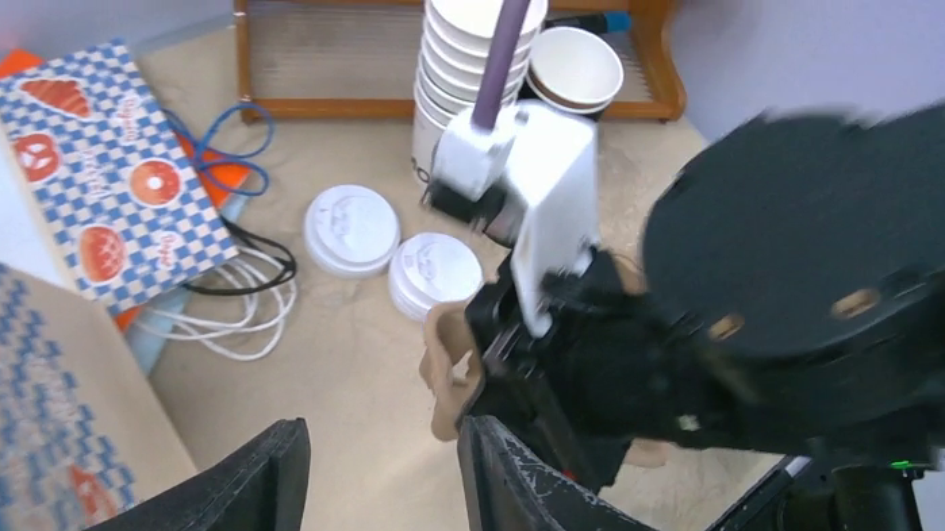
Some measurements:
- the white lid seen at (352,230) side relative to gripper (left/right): left
